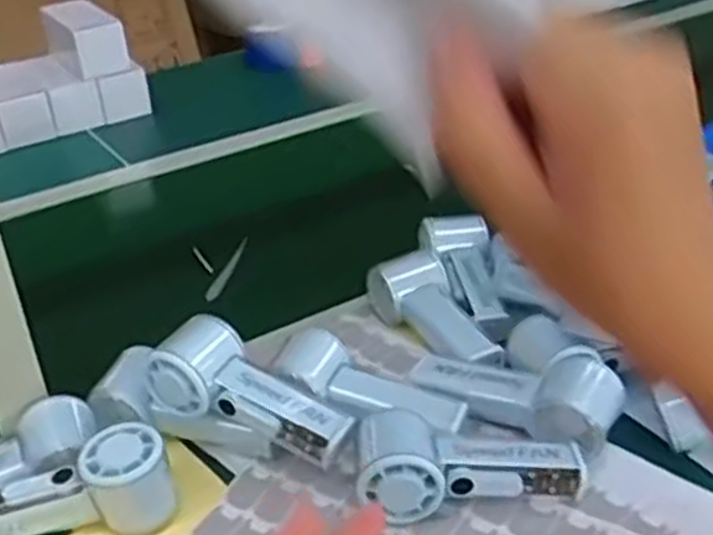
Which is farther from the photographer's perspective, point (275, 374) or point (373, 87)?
point (275, 374)

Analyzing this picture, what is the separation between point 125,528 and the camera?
60.1 centimetres

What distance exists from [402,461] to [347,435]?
2.39 inches

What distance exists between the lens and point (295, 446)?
2.008ft

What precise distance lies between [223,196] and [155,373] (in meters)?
0.389

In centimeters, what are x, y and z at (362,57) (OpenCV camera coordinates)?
(0.1, -6.1, 25.7)

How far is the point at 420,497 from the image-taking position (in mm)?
579

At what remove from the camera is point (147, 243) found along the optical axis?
1001 mm

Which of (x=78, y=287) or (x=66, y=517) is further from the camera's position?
(x=78, y=287)

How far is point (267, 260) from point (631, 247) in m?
0.784

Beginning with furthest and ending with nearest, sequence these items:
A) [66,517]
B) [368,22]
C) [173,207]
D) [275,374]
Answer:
1. [173,207]
2. [275,374]
3. [66,517]
4. [368,22]

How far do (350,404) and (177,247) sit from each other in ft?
1.400

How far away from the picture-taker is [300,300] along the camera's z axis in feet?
3.301

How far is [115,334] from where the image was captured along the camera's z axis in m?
1.010

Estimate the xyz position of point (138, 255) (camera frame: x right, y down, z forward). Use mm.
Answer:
(-252, -14, 1002)

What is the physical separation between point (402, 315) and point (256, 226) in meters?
0.276

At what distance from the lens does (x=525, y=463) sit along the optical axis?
1.942 feet

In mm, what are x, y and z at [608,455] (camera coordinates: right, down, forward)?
(173, 129, 609)

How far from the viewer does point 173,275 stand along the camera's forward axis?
3.309 feet

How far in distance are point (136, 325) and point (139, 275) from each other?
58 mm

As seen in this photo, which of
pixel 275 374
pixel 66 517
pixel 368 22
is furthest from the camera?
pixel 275 374

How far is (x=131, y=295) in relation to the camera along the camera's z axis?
1.008m
